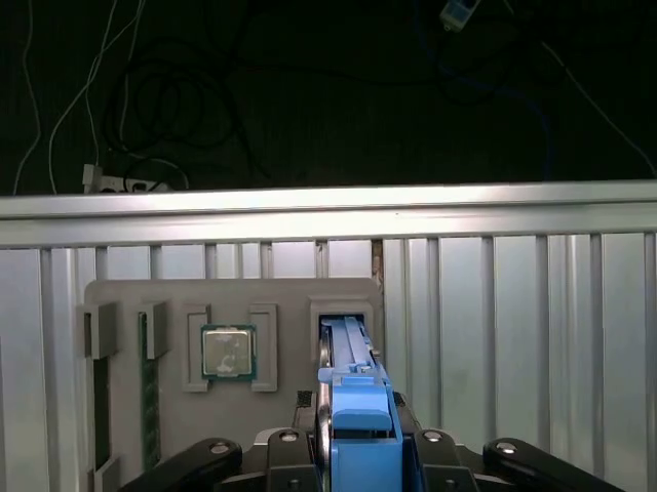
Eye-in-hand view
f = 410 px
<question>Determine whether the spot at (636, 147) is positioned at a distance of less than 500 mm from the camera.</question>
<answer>No.</answer>
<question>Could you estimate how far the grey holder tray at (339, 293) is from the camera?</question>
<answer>284 mm.</answer>
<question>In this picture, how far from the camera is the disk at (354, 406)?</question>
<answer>121 mm.</answer>
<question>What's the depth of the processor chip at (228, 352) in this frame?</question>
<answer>272 mm.</answer>
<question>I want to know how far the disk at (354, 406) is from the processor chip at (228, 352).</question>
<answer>170 mm.</answer>
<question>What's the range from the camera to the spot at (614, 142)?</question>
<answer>1128 mm.</answer>
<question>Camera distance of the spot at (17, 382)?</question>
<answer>291 mm.</answer>
